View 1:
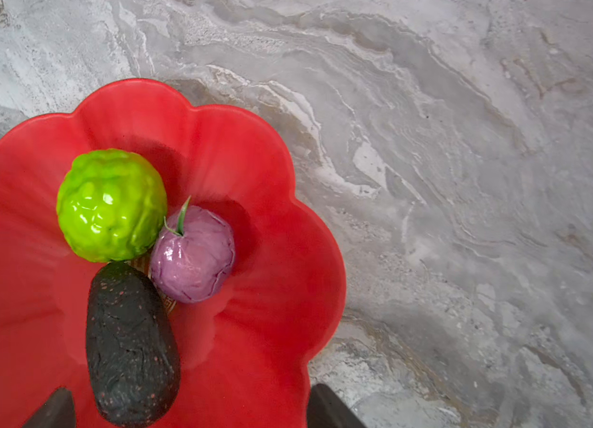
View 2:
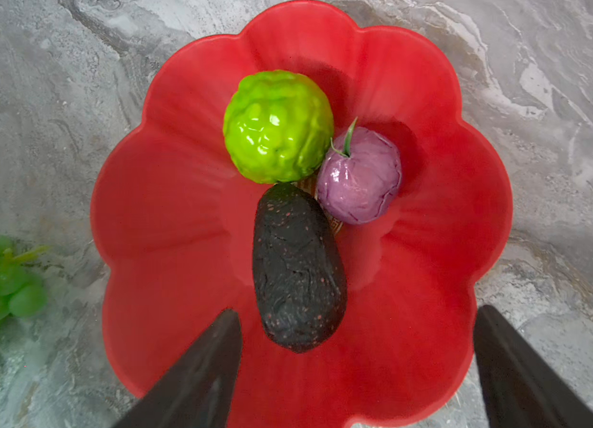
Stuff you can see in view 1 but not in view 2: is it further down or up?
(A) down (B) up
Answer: (B) up
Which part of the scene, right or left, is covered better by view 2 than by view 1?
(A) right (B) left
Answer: (B) left
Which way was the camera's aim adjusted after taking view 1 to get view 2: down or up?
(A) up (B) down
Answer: (B) down
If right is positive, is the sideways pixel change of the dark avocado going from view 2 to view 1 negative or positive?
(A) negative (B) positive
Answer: (A) negative
